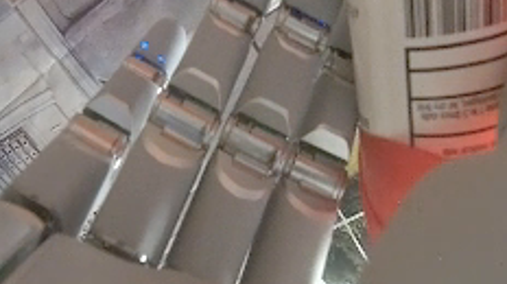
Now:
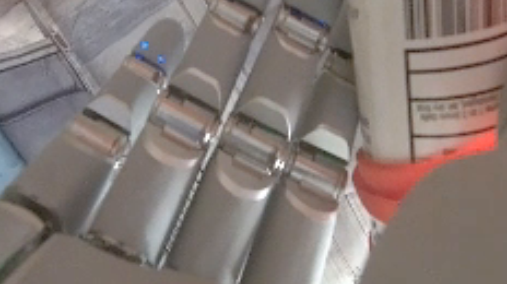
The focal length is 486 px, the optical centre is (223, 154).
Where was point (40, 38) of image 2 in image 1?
out of view
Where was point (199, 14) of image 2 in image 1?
[41, 25]
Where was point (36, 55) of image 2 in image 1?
out of view
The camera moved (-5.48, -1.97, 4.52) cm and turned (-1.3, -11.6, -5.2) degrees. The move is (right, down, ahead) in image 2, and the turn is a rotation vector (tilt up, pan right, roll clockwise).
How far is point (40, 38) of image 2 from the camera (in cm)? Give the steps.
In image 1: out of view, so can't triangulate
Estimated depth ≈ 62.0 cm
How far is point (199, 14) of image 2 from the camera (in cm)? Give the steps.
In image 1: (41, 25)
Lens distortion: small, but non-square pixels can throw off triangulation
Estimated depth ≈ 55.9 cm
